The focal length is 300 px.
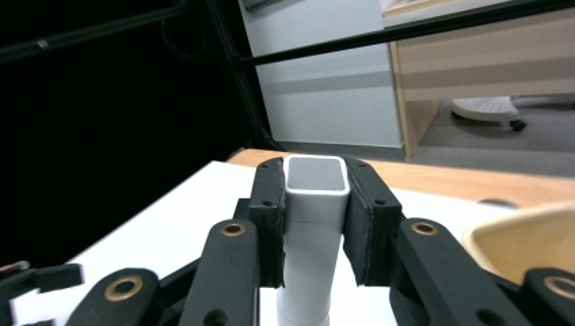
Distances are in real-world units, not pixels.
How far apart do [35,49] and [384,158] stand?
1586 millimetres

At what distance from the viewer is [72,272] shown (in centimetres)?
31.3

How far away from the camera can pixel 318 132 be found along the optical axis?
5.954 ft

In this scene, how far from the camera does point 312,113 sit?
176.5cm

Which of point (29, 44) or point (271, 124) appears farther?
point (271, 124)

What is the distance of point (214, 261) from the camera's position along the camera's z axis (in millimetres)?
58

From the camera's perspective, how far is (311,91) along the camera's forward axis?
1.687 metres

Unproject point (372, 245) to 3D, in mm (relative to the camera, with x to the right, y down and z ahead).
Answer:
(22, 21, 76)

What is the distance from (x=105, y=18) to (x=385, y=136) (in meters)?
1.389

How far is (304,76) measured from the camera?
1.658 metres

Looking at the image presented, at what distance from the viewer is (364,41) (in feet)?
3.439

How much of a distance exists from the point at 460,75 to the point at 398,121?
13.65 inches

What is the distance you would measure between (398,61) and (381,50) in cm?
8.9

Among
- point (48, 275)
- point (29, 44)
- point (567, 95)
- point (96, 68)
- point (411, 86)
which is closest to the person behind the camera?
point (48, 275)

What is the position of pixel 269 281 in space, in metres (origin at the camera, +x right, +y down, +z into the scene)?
(-0.005, 0.032, 0.079)

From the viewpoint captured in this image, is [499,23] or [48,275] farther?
[499,23]

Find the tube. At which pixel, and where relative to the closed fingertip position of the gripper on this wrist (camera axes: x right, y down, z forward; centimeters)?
(315, 224), offset (0.0, 1.3, -2.0)

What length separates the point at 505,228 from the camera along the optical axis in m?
0.186
